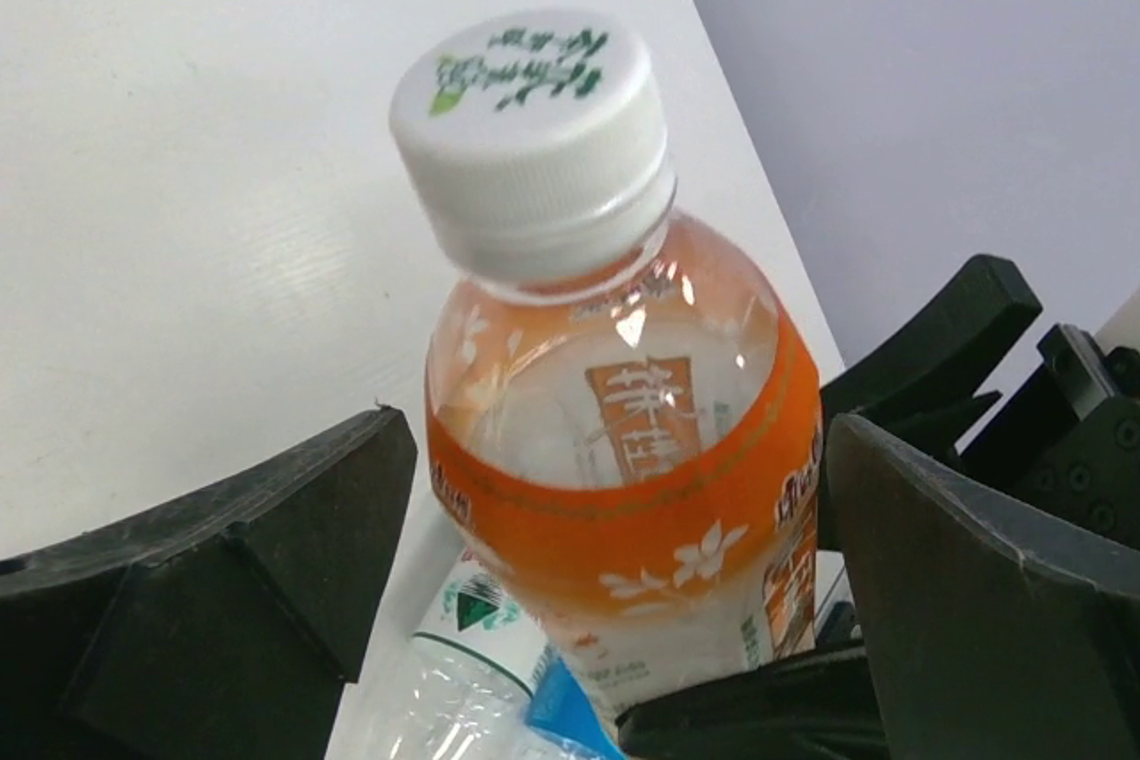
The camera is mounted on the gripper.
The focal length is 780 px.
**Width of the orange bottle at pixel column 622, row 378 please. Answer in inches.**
2.2

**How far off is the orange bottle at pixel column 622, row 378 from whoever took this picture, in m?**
0.104

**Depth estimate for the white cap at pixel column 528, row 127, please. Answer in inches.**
3.3

